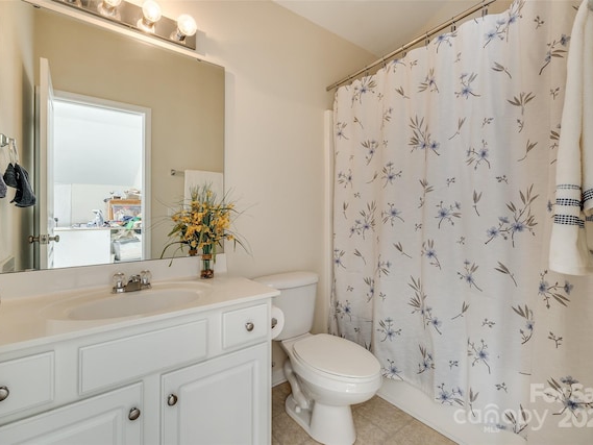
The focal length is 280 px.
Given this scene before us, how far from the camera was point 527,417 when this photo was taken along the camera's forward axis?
3.63ft

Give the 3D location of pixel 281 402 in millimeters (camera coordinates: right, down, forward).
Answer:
(-87, 1107, 1732)

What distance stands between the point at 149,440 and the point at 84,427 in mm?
211

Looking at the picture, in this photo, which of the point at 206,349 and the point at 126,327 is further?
the point at 206,349

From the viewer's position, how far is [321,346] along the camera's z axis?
1535 mm

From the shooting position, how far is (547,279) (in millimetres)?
1030

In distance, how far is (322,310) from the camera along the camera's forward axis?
208 centimetres

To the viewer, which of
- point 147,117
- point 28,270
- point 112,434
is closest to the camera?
point 112,434

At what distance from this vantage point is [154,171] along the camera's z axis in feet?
4.66

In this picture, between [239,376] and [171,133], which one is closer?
[239,376]

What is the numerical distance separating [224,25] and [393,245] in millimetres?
1578

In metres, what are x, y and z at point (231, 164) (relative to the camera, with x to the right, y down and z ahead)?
(-0.37, -0.34, 1.66)

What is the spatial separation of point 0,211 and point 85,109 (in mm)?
513

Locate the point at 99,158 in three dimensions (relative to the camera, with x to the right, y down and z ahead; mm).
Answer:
(-877, -283, 1284)

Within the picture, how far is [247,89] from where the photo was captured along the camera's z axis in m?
1.71

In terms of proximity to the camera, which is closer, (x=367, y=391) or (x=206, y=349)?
(x=206, y=349)

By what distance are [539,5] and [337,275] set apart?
5.53 feet

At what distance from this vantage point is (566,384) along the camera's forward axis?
986 millimetres

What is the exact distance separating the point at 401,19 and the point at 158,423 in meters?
2.67

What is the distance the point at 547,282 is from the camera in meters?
1.03

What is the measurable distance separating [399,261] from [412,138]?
682 mm

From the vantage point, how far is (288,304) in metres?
1.67

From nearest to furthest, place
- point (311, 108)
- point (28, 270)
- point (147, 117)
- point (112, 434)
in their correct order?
point (112, 434), point (28, 270), point (147, 117), point (311, 108)
